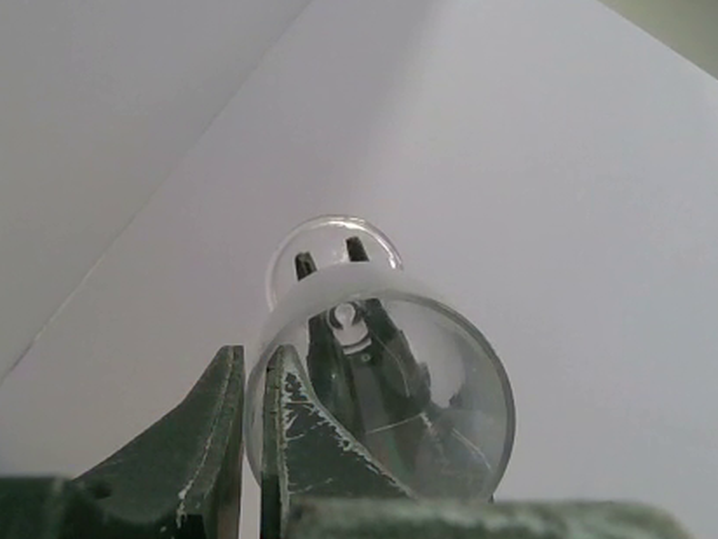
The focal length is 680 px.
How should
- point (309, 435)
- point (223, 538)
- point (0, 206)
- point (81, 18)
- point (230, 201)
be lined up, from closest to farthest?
point (223, 538) < point (309, 435) < point (81, 18) < point (0, 206) < point (230, 201)

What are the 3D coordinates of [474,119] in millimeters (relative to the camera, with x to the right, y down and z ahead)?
(132, -173, 791)

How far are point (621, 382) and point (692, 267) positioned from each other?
0.452 feet

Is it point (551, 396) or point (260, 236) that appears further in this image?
point (260, 236)

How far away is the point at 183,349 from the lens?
0.82 metres

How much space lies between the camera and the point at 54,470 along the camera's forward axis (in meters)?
0.84

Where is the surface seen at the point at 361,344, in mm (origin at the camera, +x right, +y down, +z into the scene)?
(0, 27, 248)

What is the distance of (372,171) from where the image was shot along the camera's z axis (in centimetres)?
80.5

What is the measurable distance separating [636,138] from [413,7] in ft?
0.99

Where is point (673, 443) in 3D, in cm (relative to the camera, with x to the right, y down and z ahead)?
(30.4, 16.9, 69.2)

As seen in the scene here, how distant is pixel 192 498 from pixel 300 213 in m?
0.75

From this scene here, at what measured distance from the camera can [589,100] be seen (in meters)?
0.77

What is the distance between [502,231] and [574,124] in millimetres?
142

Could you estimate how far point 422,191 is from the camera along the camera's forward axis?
788mm

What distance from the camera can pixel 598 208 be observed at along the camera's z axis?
746mm

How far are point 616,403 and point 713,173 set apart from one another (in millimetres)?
259

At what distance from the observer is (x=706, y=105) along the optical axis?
0.74 metres

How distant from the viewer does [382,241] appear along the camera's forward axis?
78.3 cm

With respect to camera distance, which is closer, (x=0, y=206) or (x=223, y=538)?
(x=223, y=538)

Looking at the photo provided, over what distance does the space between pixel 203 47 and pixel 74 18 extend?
0.18m

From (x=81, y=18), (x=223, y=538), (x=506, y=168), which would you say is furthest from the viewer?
(x=506, y=168)

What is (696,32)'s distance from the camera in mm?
2189

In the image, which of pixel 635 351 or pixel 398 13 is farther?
pixel 398 13
